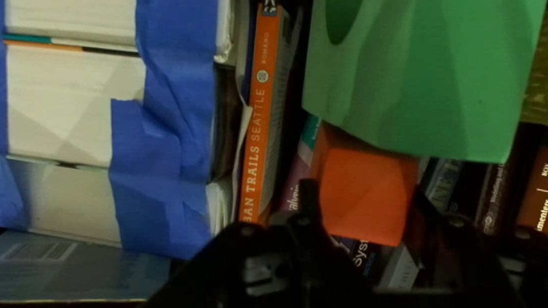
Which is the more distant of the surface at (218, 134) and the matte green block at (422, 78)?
surface at (218, 134)
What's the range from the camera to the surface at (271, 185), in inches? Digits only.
10.8
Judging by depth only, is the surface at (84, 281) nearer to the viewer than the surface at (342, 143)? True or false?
False.
